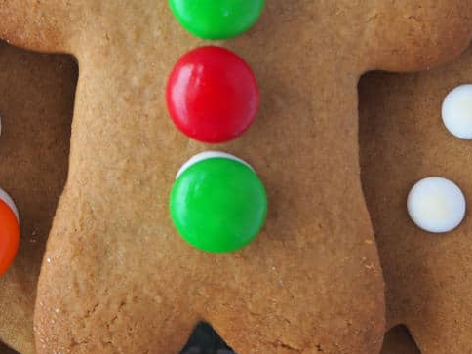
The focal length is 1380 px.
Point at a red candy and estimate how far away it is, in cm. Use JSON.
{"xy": [212, 95], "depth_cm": 18.3}
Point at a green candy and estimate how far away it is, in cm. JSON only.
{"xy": [218, 205], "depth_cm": 18.4}
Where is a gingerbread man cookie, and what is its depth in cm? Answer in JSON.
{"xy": [217, 55], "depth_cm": 18.5}
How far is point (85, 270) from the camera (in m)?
0.19
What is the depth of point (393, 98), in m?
0.20
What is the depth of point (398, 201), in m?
0.20
